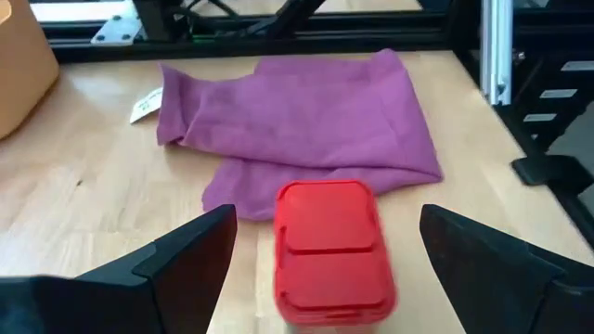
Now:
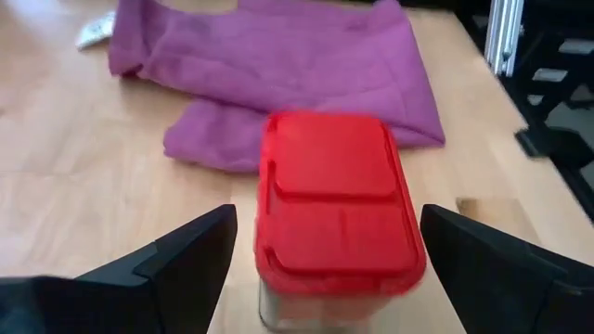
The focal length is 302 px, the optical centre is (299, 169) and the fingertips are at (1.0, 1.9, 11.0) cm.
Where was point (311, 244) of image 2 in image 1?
[313, 287]
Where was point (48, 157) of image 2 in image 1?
[116, 216]
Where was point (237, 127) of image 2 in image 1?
[259, 181]
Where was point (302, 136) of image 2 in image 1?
[304, 205]
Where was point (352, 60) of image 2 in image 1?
[354, 111]
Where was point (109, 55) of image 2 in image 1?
[157, 131]
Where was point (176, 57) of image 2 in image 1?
[208, 127]
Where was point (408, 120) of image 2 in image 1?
[406, 162]
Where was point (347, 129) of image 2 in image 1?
[337, 195]
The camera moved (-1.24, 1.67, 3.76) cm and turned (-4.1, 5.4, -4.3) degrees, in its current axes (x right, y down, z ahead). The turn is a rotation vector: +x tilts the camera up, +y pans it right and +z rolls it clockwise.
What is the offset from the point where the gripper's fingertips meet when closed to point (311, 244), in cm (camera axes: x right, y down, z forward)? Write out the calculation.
Match in image 1: (313, 287)
Lens distortion: small
Corrected for the turn = (313, 287) rotated by (4.1, -5.4, 4.3) degrees = (277, 263)
Parallax in x = 277 − 311 = -34 px
Pixels from centre = 277 − 299 = -22 px
Depth = (focal length × move right − pixels from centre × move ahead) ÷ parallax = (302 × (-1.24) − (-22) × 3.76) ÷ (-34) = (-374.48 − (-82.72)) ÷ (-34) = -291.76 ÷ (-34) = 8.6 cm
Right of the camera = (x − centre x) × depth ÷ focal length = (311 − 299) × 8.6 ÷ 302 = 0.3 cm
Down from the camera = (y − centre y) × depth ÷ focal length = (244 − 169) × 8.6 ÷ 302 = 2.1 cm
From the fingertips = (right, down, depth) − fingertips = (0.3, 2.1, 8.6) − (1.0, 1.9, 11.0) = (-0.7, 0.2, -2.4) cm
Is that point where the fingertips would close? yes
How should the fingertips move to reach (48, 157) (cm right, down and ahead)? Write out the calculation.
Match in image 1: (116, 216)
Lens distortion: small
Corrected for the turn = (116, 216) rotated by (4.1, -5.4, 4.3) degrees = (74, 181)
Parallax in x = 74 − 48 = 26 px
Pixels from centre = 74 − 299 = -225 px
Depth = (focal length × move right − pixels from centre × move ahead) ÷ parallax = (302 × (-1.24) − (-225) × 3.76) ÷ 26 = (-374.48 − (-846)) ÷ 26 = 471.52 ÷ 26 = 18.1 cm
Right of the camera ≈ -15.3 cm
Down from the camera ≈ -0.8 cm
From the fingertips = (right, down, depth) − fingertips = (-15.3, -0.8, 18.1) − (1.0, 1.9, 11.0) = (-16.3, -2.7, 7.1) cm
Is that point where the fingertips would close? no
